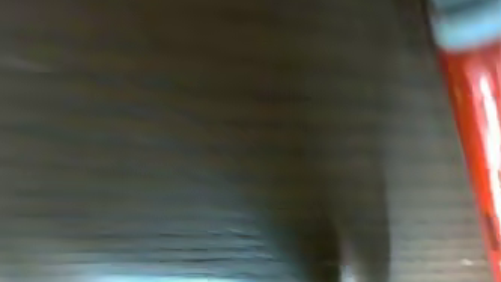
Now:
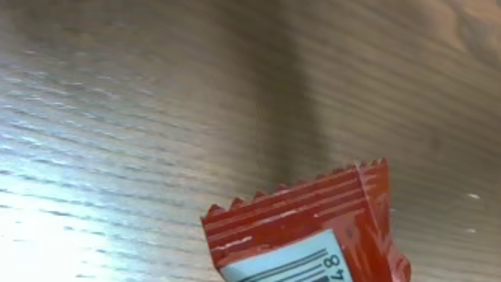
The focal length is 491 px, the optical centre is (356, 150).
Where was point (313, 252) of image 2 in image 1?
moved
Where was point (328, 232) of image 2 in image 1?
moved
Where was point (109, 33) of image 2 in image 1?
out of view
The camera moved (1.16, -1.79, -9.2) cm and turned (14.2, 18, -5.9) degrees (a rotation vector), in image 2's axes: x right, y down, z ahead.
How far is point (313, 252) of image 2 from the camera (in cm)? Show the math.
Same point in image 1: it moved, so can't triangulate
Estimated depth ≈ 6.1 cm
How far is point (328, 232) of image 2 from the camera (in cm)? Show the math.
Same point in image 1: it moved, so can't triangulate
Estimated depth ≈ 6.3 cm
